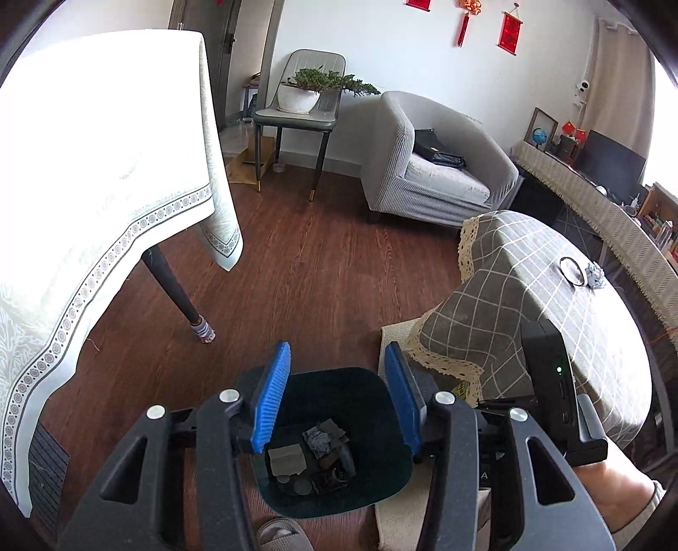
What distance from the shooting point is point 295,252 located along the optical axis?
1016 millimetres

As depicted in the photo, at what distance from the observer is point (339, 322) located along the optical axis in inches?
32.23

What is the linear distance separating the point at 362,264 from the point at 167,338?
0.763 m

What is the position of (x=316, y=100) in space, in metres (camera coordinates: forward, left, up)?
(1.106, 0.105, 0.929)

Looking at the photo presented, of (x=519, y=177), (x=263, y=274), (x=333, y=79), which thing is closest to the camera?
(x=263, y=274)

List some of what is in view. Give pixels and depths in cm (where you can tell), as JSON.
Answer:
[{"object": "low table", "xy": [509, 271], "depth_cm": 27.2}, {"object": "black ring", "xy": [573, 271]}, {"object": "crumpled paper ball", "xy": [594, 274]}, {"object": "dark teal trash bin", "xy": [382, 479], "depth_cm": 35.5}, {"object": "grey armchair", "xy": [432, 170], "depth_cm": 103.4}, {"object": "white cloth", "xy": [85, 191]}]

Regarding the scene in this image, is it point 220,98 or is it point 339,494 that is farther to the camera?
point 220,98

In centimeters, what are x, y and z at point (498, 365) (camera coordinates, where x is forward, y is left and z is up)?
(26.2, -19.9, -10.4)

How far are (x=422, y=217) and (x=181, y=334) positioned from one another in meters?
1.120

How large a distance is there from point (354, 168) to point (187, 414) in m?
1.748

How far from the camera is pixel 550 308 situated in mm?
228

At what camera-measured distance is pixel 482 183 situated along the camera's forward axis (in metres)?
1.125

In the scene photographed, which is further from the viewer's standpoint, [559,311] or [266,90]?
[266,90]

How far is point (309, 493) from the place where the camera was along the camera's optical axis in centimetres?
42.9

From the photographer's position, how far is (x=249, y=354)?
26.78 inches

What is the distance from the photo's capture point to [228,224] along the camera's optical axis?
1.411 ft

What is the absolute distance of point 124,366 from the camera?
21.16 inches

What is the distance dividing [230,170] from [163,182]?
124.5 cm
